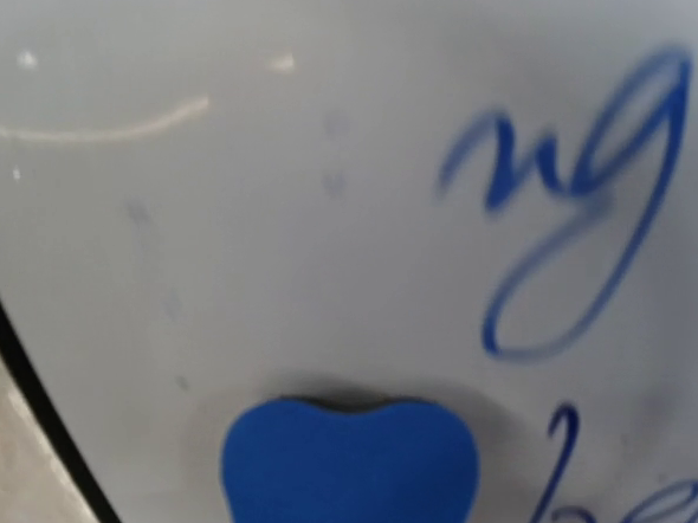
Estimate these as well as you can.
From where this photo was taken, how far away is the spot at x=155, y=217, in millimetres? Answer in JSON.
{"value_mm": 89}
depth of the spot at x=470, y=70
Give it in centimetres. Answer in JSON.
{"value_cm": 8.3}
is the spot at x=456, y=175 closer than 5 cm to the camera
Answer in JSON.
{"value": false}
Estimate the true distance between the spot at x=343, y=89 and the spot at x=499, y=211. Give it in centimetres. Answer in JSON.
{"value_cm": 3.0}
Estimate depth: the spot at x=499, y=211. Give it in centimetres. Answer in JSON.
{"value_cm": 9.1}
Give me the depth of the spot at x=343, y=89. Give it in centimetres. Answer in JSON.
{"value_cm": 8.3}
